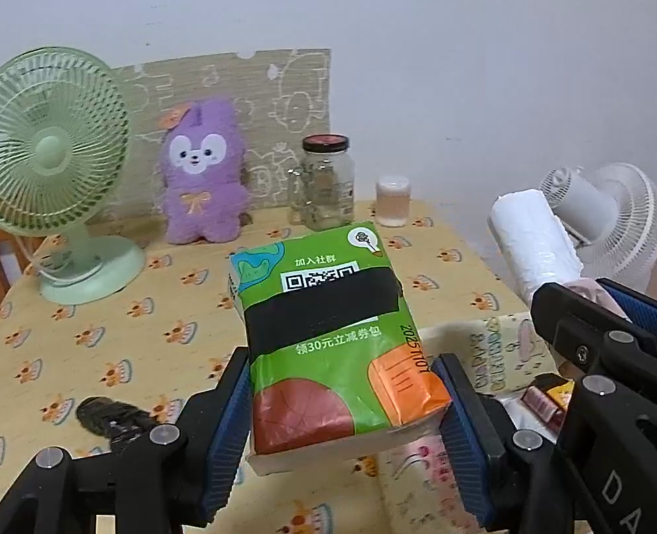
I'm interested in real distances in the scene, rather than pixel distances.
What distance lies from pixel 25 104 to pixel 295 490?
440 mm

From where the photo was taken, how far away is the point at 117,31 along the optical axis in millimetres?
511

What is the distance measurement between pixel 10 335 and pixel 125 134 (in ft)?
0.971

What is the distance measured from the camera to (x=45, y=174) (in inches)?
13.59

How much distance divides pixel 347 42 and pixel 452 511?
25.91 inches

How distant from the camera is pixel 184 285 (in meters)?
0.505

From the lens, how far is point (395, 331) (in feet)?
0.346

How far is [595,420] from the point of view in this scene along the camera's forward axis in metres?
0.055

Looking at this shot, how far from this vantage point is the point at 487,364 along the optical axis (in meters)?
0.285

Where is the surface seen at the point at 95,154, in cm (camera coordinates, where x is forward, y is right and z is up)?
(39.3, -26.5, 12.5)

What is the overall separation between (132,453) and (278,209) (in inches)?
25.97

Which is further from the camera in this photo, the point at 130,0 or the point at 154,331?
the point at 130,0

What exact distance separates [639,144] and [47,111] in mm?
1222

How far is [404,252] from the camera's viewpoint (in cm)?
57.0

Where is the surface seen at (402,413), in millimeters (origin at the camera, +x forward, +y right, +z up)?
(92, 17, -35)

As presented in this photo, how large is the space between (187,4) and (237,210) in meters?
0.349

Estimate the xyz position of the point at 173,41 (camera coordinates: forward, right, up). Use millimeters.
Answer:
(544, -252, 356)

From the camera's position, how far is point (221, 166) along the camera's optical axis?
57.6 cm

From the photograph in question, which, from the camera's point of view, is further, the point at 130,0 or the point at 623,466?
the point at 130,0

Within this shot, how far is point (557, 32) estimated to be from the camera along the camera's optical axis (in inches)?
25.12

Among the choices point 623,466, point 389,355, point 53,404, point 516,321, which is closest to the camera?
point 623,466

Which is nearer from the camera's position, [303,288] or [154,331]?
[303,288]

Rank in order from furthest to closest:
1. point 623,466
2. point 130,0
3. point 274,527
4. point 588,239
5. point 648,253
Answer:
1. point 588,239
2. point 648,253
3. point 130,0
4. point 274,527
5. point 623,466
